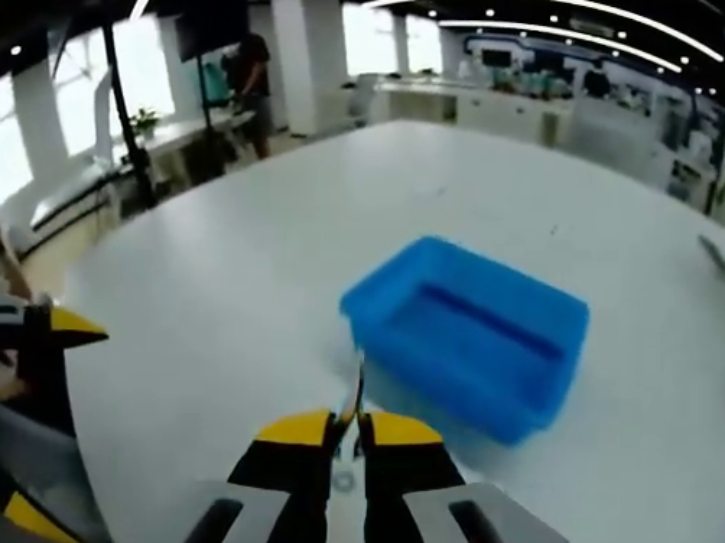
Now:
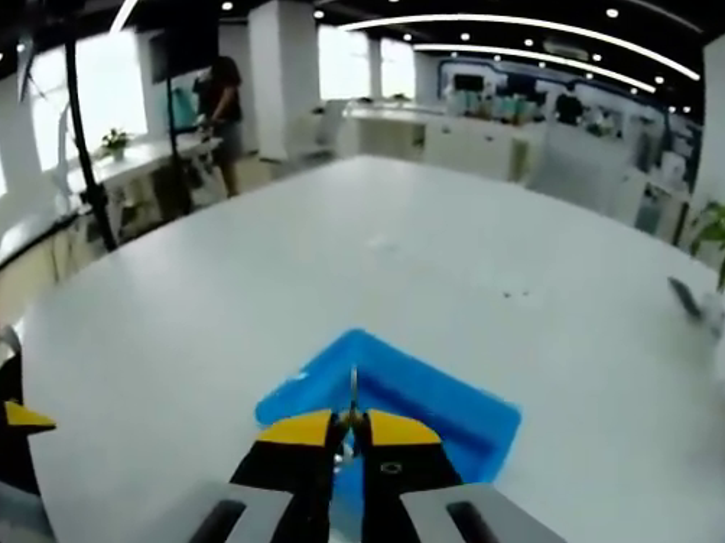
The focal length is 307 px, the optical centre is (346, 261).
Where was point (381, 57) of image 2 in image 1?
[407, 33]
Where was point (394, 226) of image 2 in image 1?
[441, 174]
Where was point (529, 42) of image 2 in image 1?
[554, 18]
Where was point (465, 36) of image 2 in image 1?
[490, 12]
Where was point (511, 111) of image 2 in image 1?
[540, 87]
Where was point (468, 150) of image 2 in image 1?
[499, 123]
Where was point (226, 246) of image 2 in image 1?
[277, 192]
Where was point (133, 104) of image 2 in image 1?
[159, 86]
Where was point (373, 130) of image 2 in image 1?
[404, 103]
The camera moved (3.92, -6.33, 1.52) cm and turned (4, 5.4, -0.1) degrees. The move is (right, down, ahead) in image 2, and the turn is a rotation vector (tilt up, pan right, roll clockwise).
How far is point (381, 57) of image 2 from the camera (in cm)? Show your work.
In image 1: (407, 33)
Lens distortion: too large to triangulate
Depth by eye: about 478.9 cm
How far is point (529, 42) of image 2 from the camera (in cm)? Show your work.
In image 1: (554, 18)
Lens distortion: too large to triangulate
Depth by eye: about 342.7 cm
